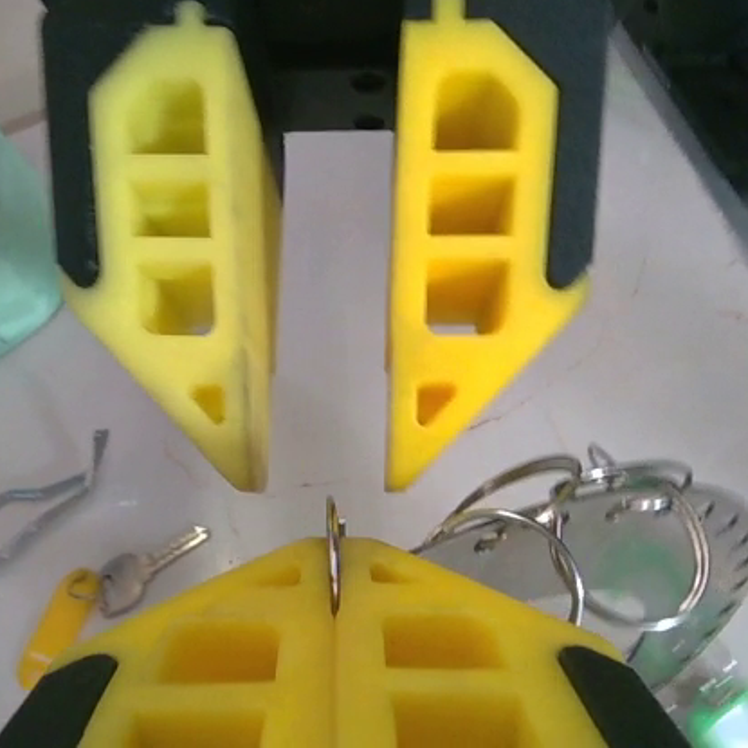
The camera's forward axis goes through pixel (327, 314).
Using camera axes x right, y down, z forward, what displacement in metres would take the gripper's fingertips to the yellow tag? [-0.108, 0.086, 0.200]
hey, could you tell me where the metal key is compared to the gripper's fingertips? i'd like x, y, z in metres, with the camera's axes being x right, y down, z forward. [-0.085, 0.073, 0.202]
